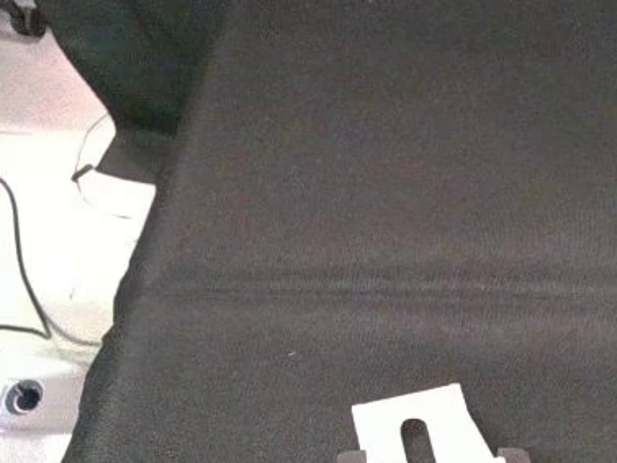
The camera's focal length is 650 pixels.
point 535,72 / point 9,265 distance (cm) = 98
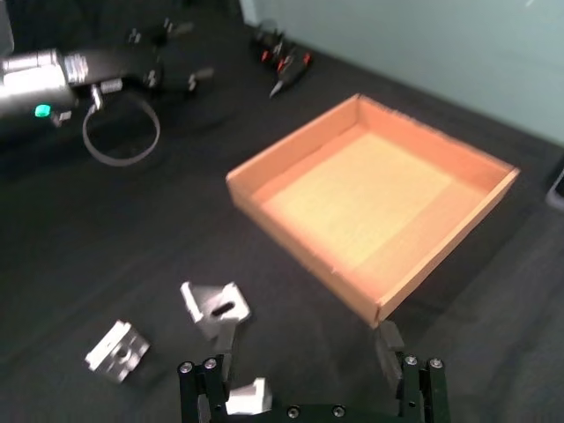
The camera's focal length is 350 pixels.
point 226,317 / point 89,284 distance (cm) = 14
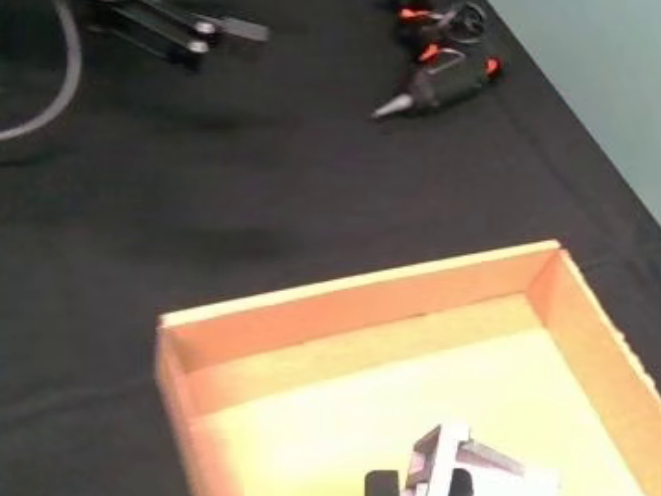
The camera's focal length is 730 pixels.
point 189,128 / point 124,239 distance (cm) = 8
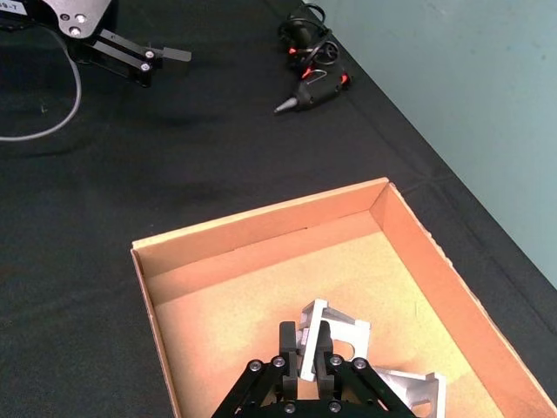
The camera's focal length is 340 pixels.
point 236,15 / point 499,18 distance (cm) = 41
